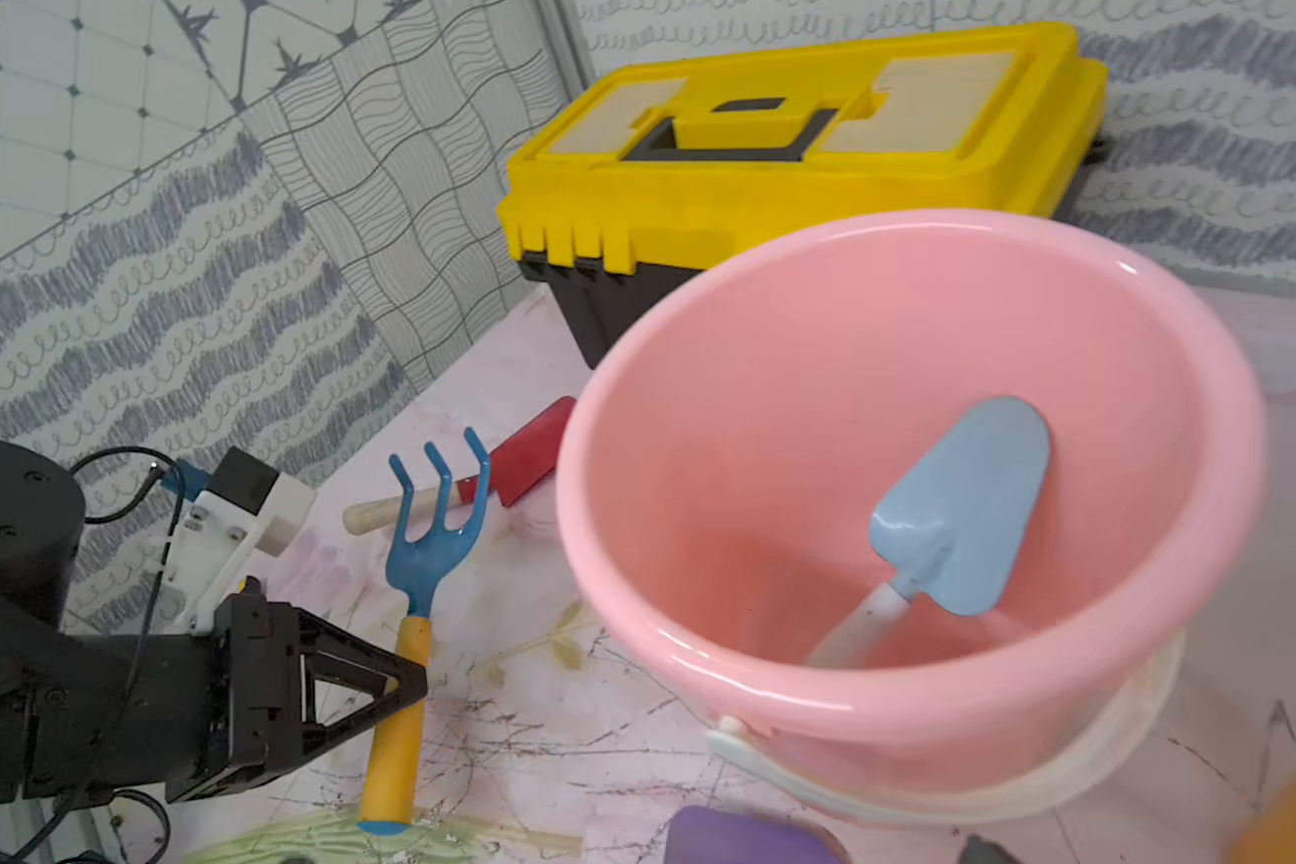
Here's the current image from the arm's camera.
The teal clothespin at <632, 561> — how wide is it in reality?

This image doesn't seem to have a teal clothespin in it.

Hey, how wide's the bucket at <720, 505>?

0.211 m

